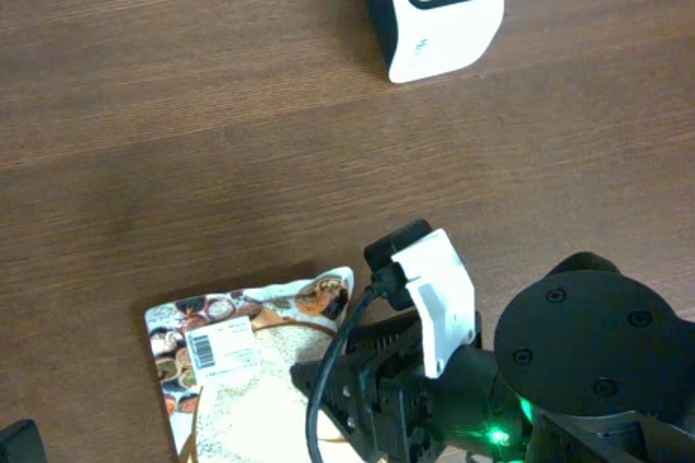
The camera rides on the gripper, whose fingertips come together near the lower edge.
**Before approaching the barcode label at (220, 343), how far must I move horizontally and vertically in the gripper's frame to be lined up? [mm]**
left 51 millimetres; down 133 millimetres

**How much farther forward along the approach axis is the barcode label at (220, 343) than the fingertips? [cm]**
22.7 centimetres

